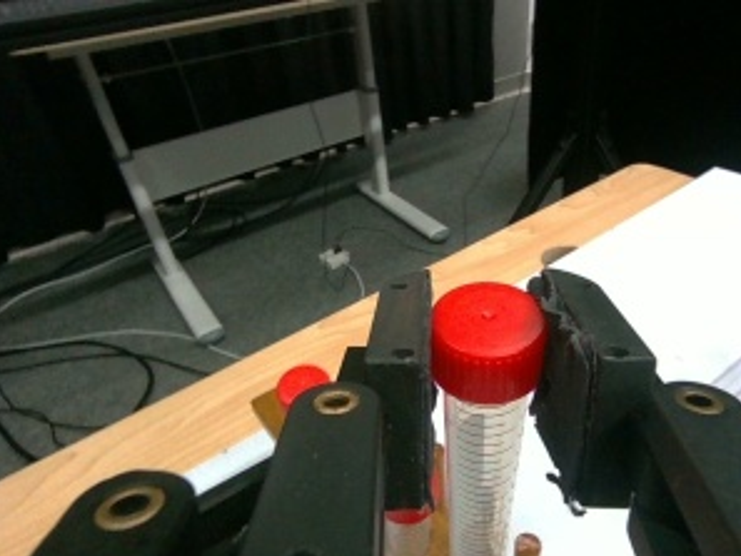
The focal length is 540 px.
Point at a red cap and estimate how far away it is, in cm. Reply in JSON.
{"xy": [487, 317], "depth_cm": 9.0}
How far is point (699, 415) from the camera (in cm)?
6.7
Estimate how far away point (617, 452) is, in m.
0.076
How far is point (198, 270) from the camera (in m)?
1.669
